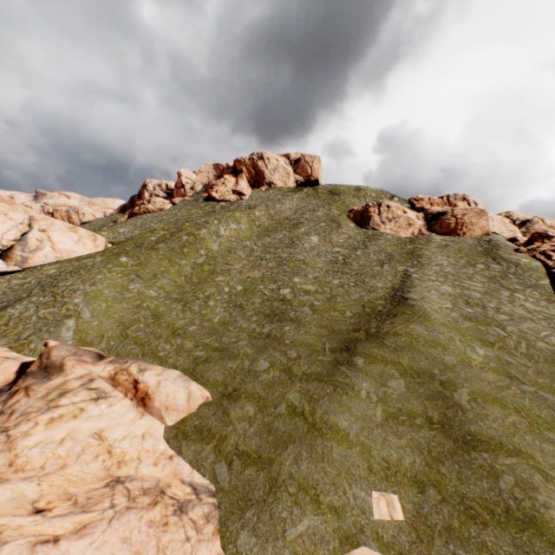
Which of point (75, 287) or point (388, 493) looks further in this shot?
point (75, 287)

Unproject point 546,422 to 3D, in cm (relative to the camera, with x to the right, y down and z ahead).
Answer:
(1336, 721, 1377)

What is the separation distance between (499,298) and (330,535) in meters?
26.6

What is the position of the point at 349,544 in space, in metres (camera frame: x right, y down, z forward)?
(2.48, 9.13, 9.50)

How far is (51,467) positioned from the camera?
1002 cm

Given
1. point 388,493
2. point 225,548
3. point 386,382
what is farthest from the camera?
point 386,382

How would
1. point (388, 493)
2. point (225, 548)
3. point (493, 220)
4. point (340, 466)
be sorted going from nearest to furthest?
point (225, 548) < point (388, 493) < point (340, 466) < point (493, 220)

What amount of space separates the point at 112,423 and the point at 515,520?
17204 mm

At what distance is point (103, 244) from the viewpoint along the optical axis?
42.3 meters

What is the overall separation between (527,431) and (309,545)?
38.2ft

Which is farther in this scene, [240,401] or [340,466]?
[240,401]

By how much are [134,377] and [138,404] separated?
1.49 meters

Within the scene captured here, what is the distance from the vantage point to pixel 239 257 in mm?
40812

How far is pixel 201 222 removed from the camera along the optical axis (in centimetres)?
4606

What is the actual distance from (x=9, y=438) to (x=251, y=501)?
392 inches

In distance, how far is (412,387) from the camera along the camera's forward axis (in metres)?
16.2

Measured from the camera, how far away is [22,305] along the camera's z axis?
24.0 metres

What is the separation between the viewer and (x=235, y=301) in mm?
30250

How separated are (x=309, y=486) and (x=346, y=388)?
6.08 m

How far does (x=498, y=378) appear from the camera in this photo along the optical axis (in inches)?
656

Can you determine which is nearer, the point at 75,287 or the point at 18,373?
the point at 18,373

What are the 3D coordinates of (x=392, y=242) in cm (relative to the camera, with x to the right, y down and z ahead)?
(1866, -570, 4506)

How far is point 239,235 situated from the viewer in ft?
155
